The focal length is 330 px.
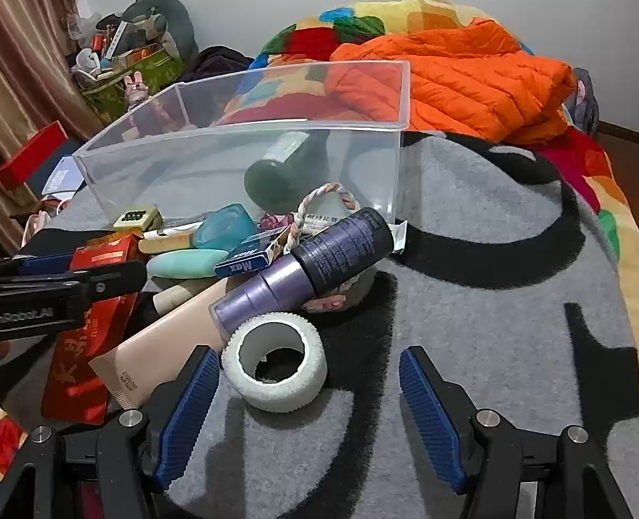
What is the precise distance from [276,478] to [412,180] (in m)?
0.22

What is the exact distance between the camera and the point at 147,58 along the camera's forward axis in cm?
134.8

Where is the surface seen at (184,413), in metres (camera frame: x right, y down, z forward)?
(-0.037, 0.042, 0.078)

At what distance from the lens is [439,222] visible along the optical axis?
0.677 ft

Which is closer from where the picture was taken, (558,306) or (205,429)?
(205,429)

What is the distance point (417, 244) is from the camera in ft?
0.64

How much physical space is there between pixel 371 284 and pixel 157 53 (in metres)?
1.90

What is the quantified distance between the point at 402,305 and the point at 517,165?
162 millimetres

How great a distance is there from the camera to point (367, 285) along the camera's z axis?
0.17 metres

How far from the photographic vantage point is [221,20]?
144.2 centimetres

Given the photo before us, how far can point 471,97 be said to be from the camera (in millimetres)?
415

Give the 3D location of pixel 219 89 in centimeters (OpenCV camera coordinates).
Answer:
(-10.5, -18.3, 30.9)

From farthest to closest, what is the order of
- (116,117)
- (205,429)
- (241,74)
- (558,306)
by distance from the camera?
(116,117) > (241,74) > (558,306) > (205,429)

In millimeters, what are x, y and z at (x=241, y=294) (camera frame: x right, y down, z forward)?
(-34, 15, 140)

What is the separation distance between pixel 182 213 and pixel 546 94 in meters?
0.52

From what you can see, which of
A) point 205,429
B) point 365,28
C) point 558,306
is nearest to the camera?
point 205,429

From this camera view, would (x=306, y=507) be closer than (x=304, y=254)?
Yes

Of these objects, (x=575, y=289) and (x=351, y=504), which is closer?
(x=351, y=504)

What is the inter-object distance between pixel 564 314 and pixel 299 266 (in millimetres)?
146

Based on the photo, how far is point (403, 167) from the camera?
25.5 centimetres

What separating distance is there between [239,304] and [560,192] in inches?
9.31

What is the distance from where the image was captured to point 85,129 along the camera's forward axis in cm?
144.5

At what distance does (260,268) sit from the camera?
14.4 cm
